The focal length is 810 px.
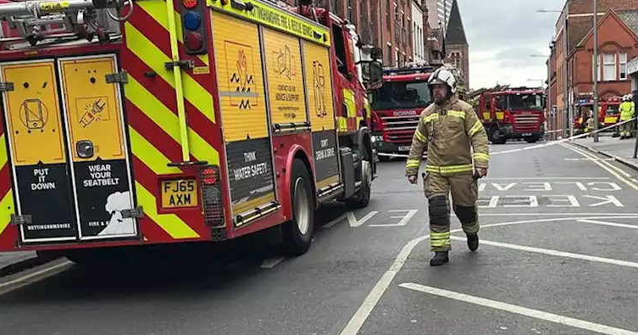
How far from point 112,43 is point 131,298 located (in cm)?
221

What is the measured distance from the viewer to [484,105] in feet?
136

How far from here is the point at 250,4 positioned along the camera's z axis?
774 cm

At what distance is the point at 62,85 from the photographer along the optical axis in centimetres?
716

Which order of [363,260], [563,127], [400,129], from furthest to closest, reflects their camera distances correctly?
[563,127] > [400,129] > [363,260]

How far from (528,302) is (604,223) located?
4407mm

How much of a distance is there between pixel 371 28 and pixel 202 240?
136 feet

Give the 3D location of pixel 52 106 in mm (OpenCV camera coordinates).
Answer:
(-2275, -515, 7215)

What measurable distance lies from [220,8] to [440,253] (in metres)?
3.12

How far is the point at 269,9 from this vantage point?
8.34m

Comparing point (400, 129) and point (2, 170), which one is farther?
point (400, 129)

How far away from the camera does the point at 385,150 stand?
85.1 feet

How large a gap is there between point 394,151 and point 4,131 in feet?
64.3

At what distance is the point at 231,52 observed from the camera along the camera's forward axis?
288 inches

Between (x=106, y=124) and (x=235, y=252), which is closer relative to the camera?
(x=106, y=124)

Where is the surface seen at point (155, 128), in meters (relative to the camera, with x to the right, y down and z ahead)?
(-1.38, -0.33, 7.06)

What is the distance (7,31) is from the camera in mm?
7253

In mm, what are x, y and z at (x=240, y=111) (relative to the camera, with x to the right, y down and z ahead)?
(-698, -498, 7378)

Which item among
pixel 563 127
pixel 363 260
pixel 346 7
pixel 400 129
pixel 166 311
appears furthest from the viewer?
pixel 563 127

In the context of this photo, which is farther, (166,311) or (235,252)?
(235,252)

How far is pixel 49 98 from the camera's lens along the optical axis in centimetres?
720

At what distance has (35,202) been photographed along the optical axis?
24.0ft

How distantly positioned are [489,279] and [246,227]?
224cm
